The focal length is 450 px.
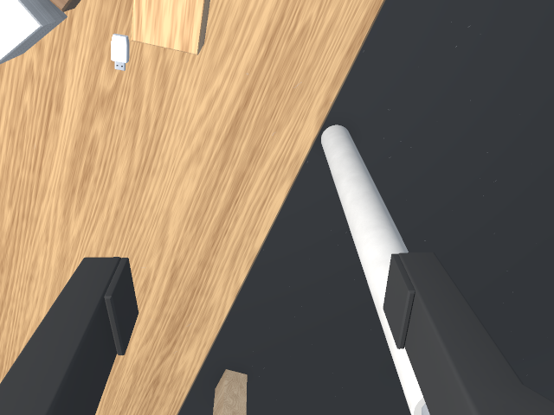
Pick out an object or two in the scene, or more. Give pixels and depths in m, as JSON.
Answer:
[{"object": "cube", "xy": [170, 23], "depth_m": 0.310}, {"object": "plug", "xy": [119, 50], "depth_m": 0.355}]

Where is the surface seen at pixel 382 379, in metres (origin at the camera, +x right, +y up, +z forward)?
(0.455, -0.747, 1.951)

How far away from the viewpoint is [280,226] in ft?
5.04

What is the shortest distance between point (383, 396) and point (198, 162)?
1.90 meters

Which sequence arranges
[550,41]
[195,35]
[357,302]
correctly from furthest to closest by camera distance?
[357,302]
[550,41]
[195,35]

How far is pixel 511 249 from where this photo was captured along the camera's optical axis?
63.93 inches

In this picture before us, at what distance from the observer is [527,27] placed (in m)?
1.24

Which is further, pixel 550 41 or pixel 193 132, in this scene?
pixel 550 41

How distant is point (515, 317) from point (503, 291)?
0.16m

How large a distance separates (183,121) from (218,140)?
0.112 feet

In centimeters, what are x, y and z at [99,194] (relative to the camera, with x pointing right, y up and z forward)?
(-16.7, 1.3, 42.6)

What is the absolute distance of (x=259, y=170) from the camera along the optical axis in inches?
16.54

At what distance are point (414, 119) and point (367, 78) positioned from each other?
20.0cm

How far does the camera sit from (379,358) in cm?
188.2

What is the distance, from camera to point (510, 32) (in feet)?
4.09

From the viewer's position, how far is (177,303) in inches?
19.55

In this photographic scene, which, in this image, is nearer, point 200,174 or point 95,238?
point 200,174

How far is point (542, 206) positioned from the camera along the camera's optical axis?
1.54m
